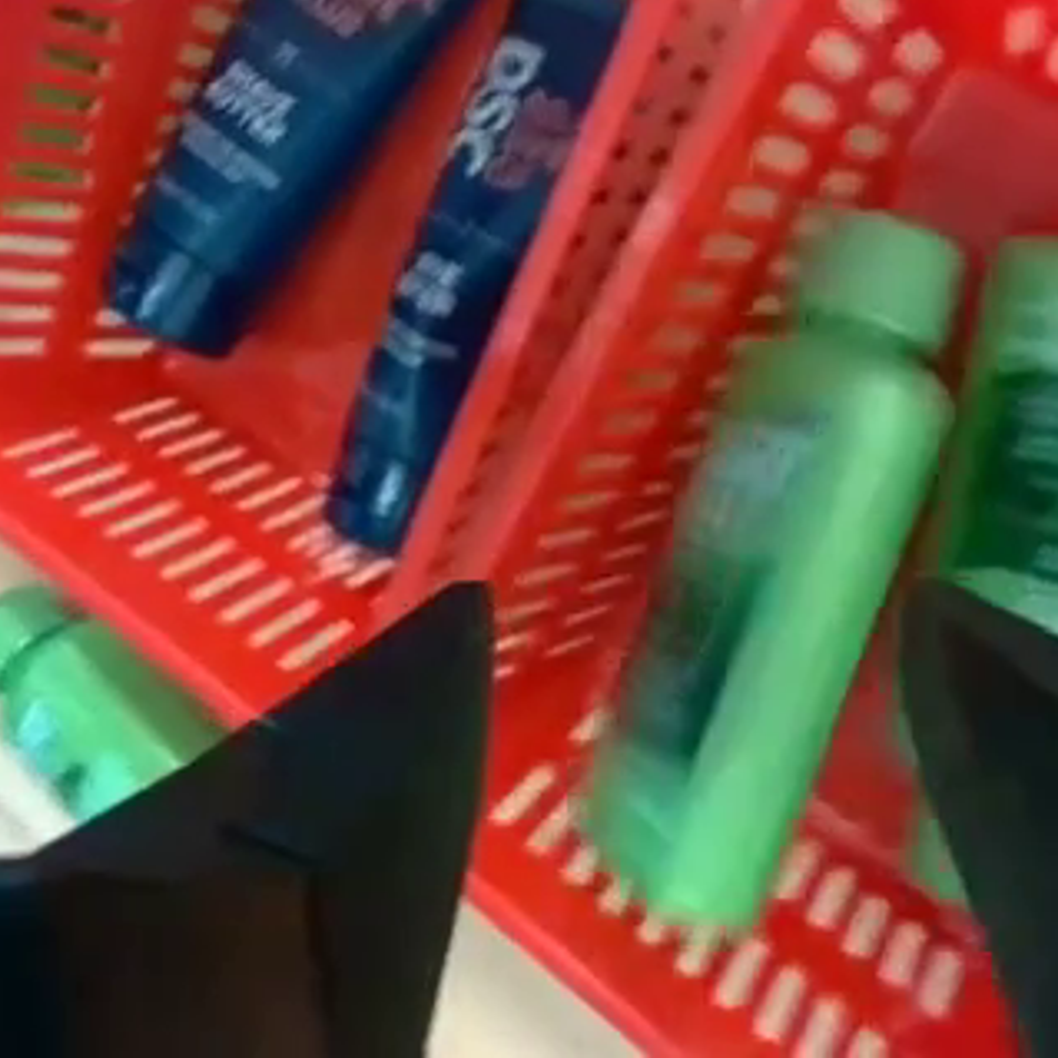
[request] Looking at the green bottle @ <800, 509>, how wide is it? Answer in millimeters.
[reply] 30 millimetres
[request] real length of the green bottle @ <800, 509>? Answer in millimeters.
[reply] 100 millimetres
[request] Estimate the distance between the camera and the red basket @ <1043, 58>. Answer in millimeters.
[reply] 152 millimetres
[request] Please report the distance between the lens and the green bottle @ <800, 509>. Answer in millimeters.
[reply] 147 millimetres
